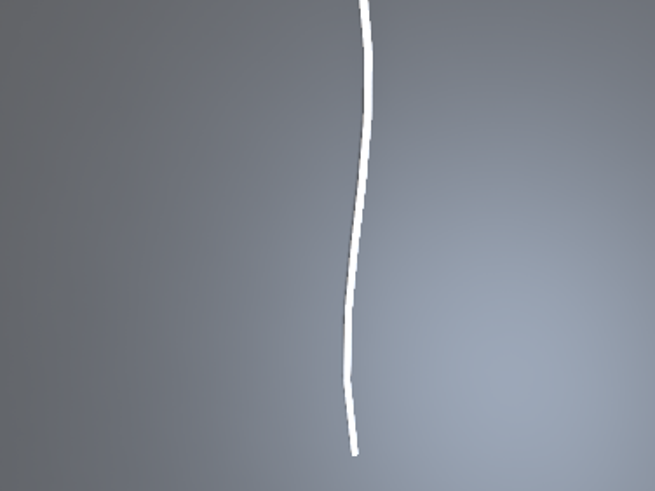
Tell me the distance from the viewpoint to the spot at pixel (546, 350). Measure in inches. Answer in JSON. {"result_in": 15.5}
Tell me how far it is between the spot at pixel (410, 312) and the spot at pixel (546, 350). Measure in inches. Answer in JSON. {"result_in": 3.0}
The spot at pixel (478, 131) is how far from the camera (inches)? Answer in JSON. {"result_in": 13.8}
Quick check: how far is the spot at pixel (478, 131) from the spot at pixel (169, 143) (inches)? Answer in JSON. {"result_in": 5.6}
Next, the distance between the spot at pixel (488, 155) and the spot at pixel (589, 340). Measure in inches. Answer in JSON. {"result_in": 4.6}
Please tell me the depth of the spot at pixel (410, 312) as seen from the camera. Measure in inches. Answer in JSON. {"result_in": 15.3}
What's the depth of the spot at pixel (589, 340) in this frame (inches)? Answer in JSON. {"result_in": 15.3}
